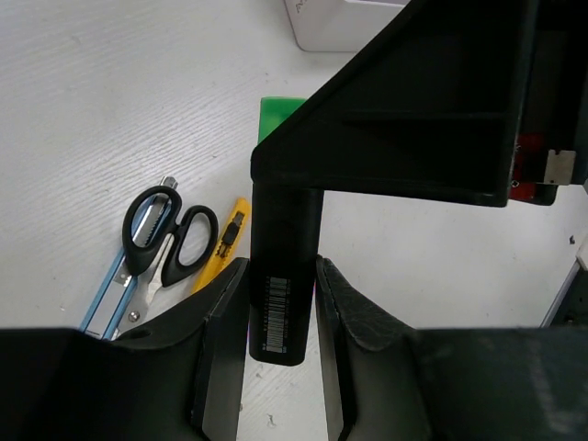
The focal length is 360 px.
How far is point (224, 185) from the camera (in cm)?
28.0
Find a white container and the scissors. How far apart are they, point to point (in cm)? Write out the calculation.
White container: pixel (327, 25), depth: about 30.6 cm
Scissors: pixel (162, 250), depth: about 24.2 cm
Offset in the image plane: about 22.2 cm
Depth offset = 30.6 - 24.2 = 6.4 cm
Straight-line distance = sqrt(offset in the image plane^2 + depth offset^2) = sqrt(22.2^2 + 6.4^2) = 23.1 cm
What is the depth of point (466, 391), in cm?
3.0
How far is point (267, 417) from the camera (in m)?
0.265
